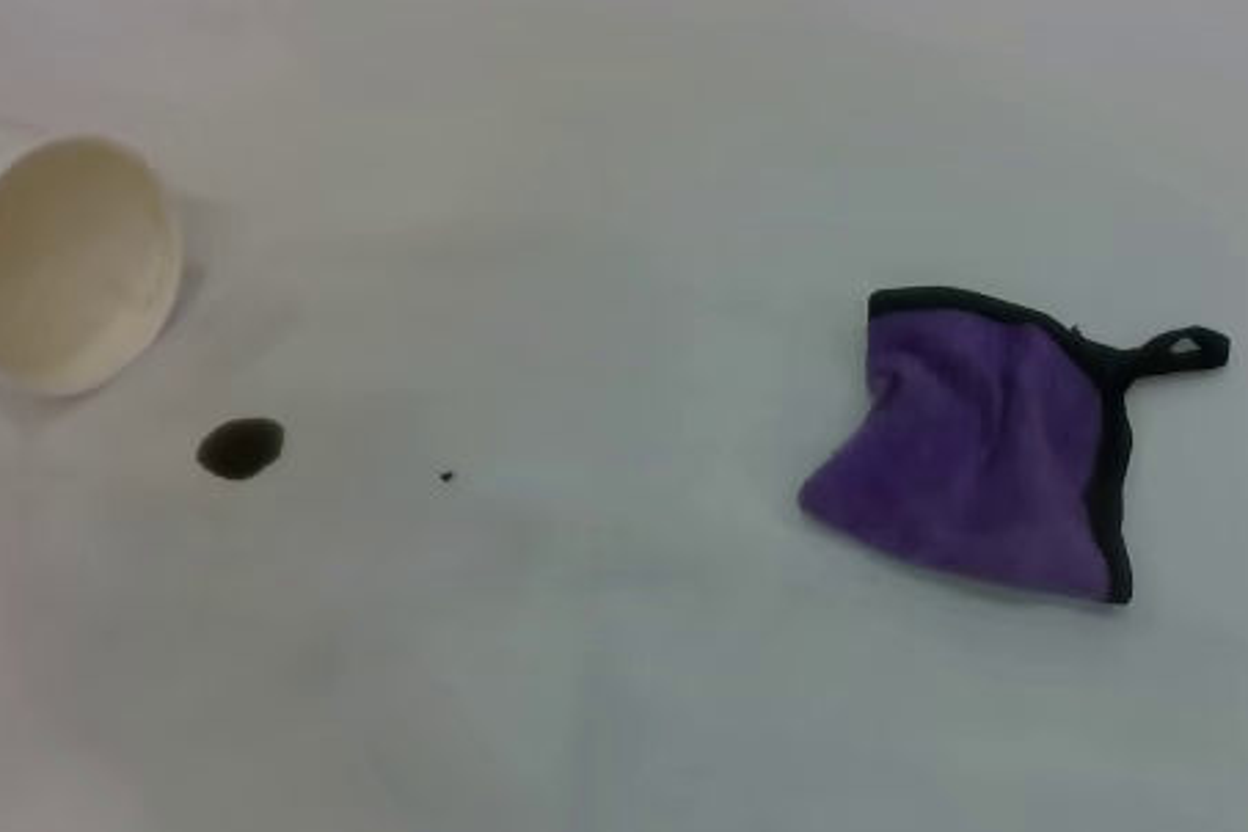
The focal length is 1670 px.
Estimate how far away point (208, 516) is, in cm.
56.3
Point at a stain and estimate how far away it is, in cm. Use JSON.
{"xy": [238, 447], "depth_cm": 57.7}
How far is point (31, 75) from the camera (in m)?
0.669
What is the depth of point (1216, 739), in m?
0.524
